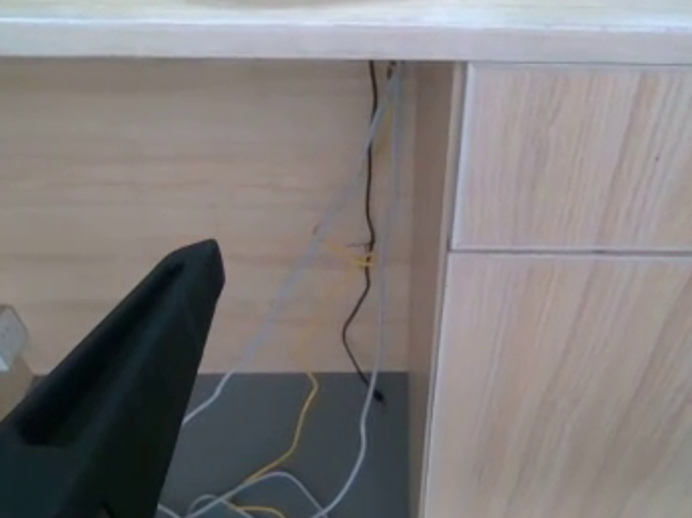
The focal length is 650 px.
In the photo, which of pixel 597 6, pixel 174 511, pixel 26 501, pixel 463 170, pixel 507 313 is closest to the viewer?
pixel 26 501

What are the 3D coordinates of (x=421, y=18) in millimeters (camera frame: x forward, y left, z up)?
(322, -38, 117)

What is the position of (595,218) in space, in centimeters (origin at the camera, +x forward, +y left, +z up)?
(40.9, -16.1, 2.6)

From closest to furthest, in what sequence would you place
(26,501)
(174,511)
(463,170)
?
(26,501) → (463,170) → (174,511)

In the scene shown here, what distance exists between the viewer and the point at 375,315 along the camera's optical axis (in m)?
1.182

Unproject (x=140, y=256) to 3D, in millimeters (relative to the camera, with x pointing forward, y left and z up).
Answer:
(1133, 334, 3)

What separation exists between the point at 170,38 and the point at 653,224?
12.10 inches

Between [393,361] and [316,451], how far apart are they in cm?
22.2

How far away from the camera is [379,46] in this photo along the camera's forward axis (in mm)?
332

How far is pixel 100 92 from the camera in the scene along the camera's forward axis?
925 millimetres

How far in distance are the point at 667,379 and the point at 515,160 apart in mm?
264

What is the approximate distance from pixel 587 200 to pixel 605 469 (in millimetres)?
331

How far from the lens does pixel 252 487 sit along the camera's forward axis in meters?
1.165

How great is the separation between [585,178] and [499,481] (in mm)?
360

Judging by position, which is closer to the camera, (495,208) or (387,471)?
(495,208)

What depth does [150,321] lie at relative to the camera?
4.21 inches

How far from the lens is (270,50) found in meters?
0.341

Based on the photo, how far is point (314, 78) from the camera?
0.874 m

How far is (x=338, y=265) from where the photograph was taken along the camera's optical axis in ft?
3.629

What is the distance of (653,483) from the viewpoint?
0.621 m

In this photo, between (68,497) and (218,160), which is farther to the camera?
(218,160)

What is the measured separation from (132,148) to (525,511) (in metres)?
0.718
